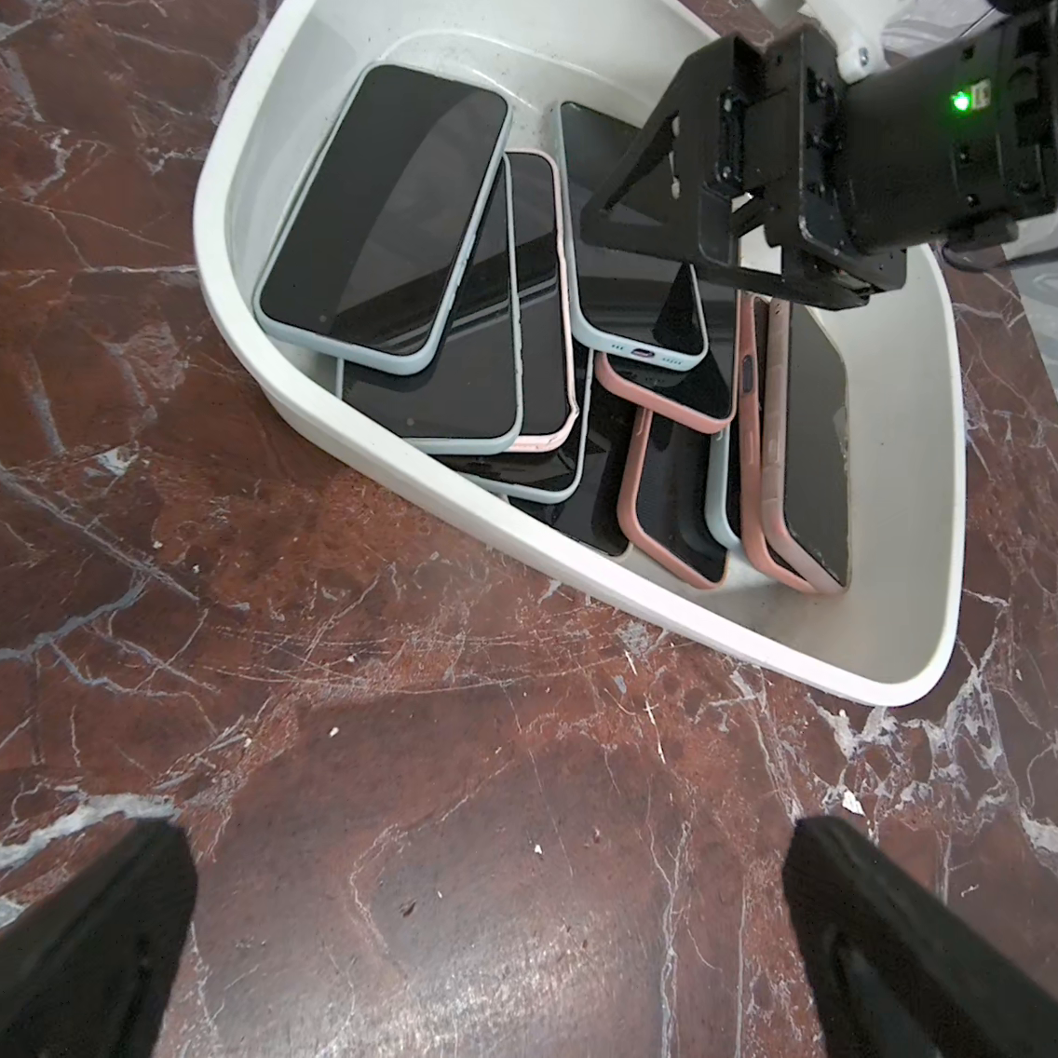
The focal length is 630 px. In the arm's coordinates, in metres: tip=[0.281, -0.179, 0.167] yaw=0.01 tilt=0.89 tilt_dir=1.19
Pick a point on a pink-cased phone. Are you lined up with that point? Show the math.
Pink-cased phone: pixel (779, 342)
Going straight down, the gripper lands at: (307, 779)
Gap right in the picture ≈ 0.224 m
Gap up in the picture ≈ 0.199 m
Picture right, in the arm's axes = (cos(yaw), sin(yaw)) = (cos(0.01), sin(0.01)) = (1.000, 0.010)
Picture up, in the arm's axes = (-sin(yaw), cos(yaw)) = (-0.010, 1.000)
Move = gap right × picture right + gap up × picture up = 0.224 × (1.000, 0.010) + 0.199 × (-0.010, 1.000) = (0.222, 0.201) m
Goal = tip + move = (0.281, -0.179) + (0.222, 0.201) = (0.503, 0.022) m
Distance to move = √(0.222² + 0.201²) = 0.299 m
Lined up (within 0.02 m)? 0.299 ≥ 0.02, so no
